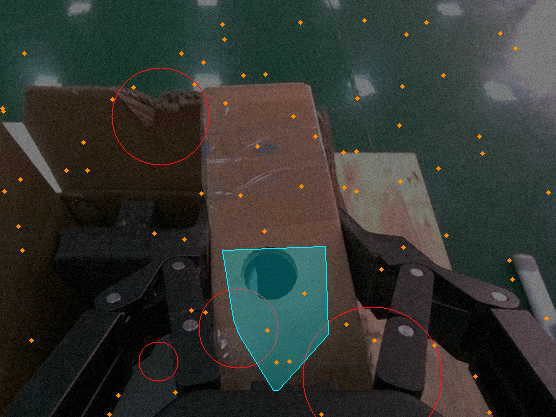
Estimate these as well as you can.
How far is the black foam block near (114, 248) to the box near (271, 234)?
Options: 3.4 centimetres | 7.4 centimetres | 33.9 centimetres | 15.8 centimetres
33.9 centimetres
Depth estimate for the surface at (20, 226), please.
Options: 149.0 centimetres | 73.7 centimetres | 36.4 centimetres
36.4 centimetres
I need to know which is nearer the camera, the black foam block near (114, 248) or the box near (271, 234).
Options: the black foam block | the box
the box
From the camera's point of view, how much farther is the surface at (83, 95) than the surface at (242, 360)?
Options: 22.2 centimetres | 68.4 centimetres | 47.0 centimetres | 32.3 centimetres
22.2 centimetres
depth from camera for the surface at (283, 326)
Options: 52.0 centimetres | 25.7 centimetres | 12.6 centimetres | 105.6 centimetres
12.6 centimetres
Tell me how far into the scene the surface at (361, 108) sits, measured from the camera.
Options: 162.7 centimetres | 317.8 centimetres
162.7 centimetres
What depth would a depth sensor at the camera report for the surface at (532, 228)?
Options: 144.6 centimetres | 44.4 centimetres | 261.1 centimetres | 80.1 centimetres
144.6 centimetres
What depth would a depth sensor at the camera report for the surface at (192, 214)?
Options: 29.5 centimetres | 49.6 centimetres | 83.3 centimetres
49.6 centimetres
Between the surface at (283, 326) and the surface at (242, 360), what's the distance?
1.7 centimetres.
